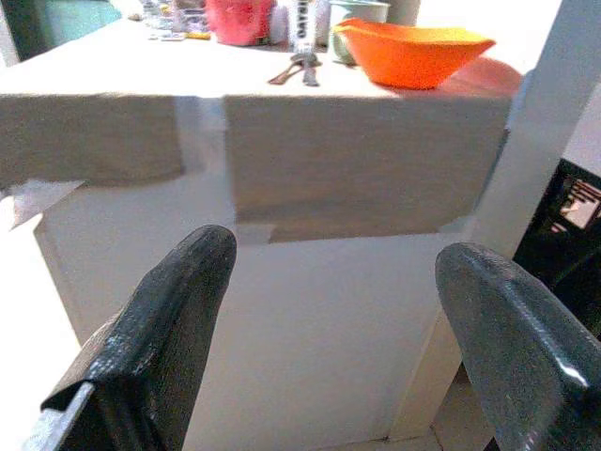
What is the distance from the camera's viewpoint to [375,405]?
81.4 centimetres

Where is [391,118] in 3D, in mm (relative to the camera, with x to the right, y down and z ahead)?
(98, -119, 424)

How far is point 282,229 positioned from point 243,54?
0.289m

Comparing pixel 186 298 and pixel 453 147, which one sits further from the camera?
pixel 453 147

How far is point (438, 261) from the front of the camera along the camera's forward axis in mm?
105

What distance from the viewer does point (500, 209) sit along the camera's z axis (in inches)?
21.33

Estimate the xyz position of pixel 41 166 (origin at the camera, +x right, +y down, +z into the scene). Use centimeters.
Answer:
(-25.3, -5.7, 36.8)

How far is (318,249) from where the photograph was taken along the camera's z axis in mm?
519

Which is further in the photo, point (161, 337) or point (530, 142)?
point (530, 142)

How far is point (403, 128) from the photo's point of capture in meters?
0.433

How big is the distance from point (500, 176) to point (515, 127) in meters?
0.068

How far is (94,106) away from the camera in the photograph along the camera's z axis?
353 mm

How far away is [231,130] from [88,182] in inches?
6.14

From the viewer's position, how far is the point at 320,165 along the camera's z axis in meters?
0.440

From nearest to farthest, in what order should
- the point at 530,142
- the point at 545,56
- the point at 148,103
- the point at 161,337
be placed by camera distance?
the point at 161,337 < the point at 148,103 < the point at 545,56 < the point at 530,142

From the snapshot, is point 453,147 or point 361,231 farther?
point 361,231

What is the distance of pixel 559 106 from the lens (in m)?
0.459

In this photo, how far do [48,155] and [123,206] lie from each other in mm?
90

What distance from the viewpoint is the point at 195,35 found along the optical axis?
719 millimetres

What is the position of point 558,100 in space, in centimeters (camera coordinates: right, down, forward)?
(30.5, -15.0, 45.4)

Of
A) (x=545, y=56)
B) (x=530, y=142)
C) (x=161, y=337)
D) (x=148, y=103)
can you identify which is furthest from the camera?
(x=530, y=142)

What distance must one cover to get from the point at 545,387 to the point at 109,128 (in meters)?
0.397

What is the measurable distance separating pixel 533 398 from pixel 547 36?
0.485m
